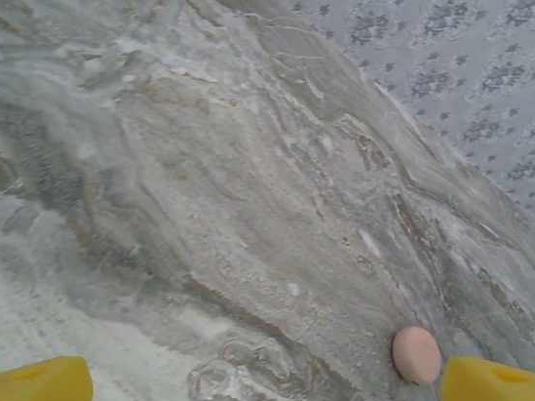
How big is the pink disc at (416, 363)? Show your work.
True span ~ 4.8 cm
Edge pixels: (416, 326), (416, 383)
Span in the image = 383 - 326 = 57 px
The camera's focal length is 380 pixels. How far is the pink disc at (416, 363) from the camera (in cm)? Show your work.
Distance from the camera = focal length * true span / span in the image = 380 * 4.8 / 57 = 32.0 cm
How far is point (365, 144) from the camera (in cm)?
43.5
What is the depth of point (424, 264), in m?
0.412
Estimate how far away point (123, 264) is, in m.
0.234
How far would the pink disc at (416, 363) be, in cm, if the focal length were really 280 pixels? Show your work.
Distance from the camera = focal length * true span / span in the image = 280 * 4.8 / 57 = 23.6 cm
